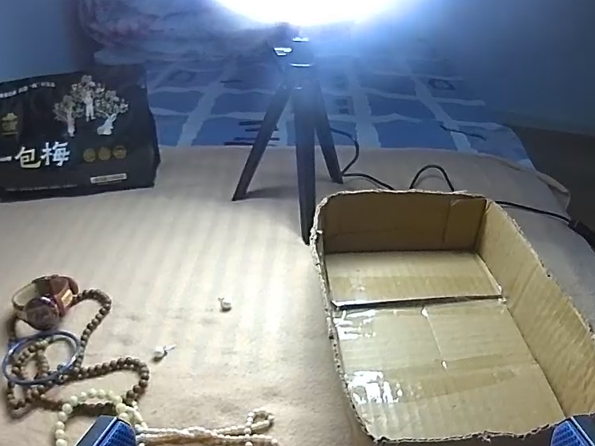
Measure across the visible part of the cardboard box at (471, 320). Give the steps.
True size ≈ 18.4 cm
Edge pixels: (333, 348), (571, 301)
Size in the image = √((571 - 333)² + (348 - 301)²) = 243 px
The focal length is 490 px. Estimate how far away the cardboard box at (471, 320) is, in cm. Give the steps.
Distance from the camera = focal length · true size / size in the image = 490 · 18.4 / 243 = 37.1 cm
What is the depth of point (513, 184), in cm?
62.6
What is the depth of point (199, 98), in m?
0.865
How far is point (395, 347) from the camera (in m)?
0.373
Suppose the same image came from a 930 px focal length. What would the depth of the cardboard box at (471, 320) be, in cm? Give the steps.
Distance from the camera = focal length · true size / size in the image = 930 · 18.4 / 243 = 70.4 cm
